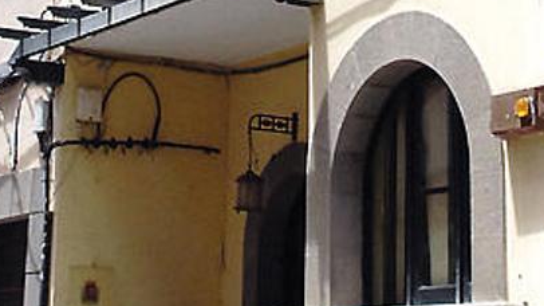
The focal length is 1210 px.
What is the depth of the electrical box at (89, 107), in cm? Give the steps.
Endpoints: (89, 86), (89, 124)
Real size ≈ 32.8 cm
Apparent size = 124 − 86 = 38 px
Depth = focal length × real size / apparent size = 1210 × 32.8 / 38 = 1044.4 cm
